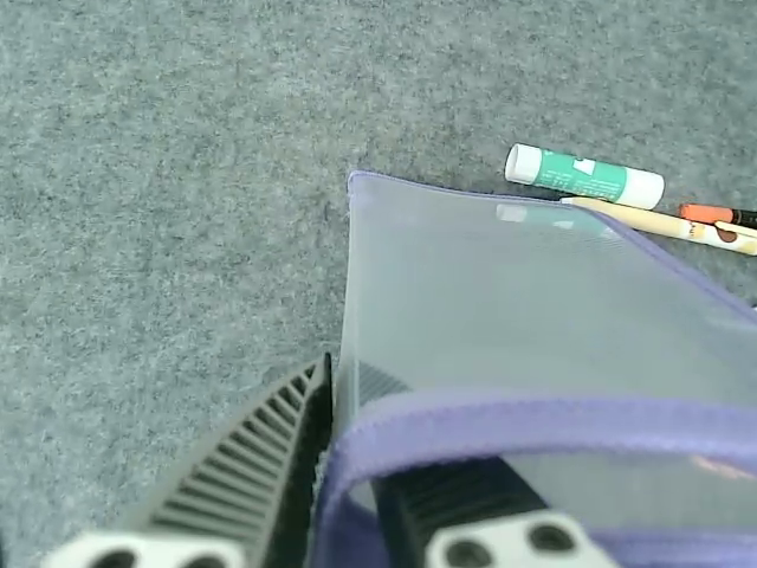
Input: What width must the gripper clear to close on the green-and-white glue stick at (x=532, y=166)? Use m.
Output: 0.018 m
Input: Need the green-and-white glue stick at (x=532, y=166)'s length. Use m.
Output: 0.084 m
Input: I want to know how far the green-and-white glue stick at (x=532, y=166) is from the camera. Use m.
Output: 0.280 m
